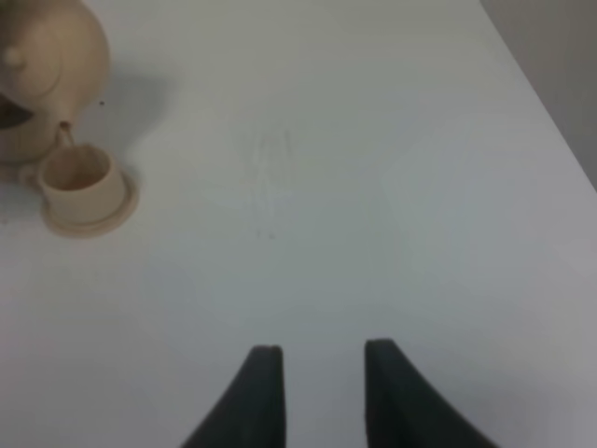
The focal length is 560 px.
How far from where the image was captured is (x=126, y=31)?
0.578m

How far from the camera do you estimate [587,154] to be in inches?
18.58

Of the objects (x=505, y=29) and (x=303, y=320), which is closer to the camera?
(x=303, y=320)

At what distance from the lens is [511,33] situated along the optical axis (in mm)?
569

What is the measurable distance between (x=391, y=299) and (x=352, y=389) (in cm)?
7.0

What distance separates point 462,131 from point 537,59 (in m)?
0.127

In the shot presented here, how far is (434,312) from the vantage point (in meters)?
0.372

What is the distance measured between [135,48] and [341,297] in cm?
34.4

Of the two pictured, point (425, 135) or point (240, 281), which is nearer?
point (240, 281)

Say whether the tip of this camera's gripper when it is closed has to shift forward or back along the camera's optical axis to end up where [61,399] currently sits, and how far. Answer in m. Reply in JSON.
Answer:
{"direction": "back", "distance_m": 0.025}

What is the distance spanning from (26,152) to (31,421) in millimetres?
387

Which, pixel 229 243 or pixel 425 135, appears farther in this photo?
pixel 425 135

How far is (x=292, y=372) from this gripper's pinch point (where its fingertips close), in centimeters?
23.4

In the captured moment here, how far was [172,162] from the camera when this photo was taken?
460 millimetres

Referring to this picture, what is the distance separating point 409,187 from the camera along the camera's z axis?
0.442m

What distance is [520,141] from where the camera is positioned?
1.550ft

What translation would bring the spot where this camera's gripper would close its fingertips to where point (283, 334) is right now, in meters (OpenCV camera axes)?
(-0.013, 0.038, 0.243)

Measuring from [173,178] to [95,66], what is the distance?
0.360ft

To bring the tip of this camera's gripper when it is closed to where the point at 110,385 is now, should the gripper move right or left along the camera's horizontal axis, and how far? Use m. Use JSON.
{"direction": "left", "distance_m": 0.041}

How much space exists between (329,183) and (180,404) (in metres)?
0.202

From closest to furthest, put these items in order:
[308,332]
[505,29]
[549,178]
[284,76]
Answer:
1. [308,332]
2. [549,178]
3. [284,76]
4. [505,29]

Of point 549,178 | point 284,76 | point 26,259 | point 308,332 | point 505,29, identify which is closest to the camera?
point 308,332

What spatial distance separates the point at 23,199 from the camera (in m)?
0.436

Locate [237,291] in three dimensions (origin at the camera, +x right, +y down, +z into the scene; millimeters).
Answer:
(-40, 44, 383)

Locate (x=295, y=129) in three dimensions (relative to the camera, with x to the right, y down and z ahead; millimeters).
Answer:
(-1, -85, 485)

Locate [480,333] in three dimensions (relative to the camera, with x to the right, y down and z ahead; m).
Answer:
(0.118, 0.068, 0.362)

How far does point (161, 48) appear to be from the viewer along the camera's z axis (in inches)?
22.01
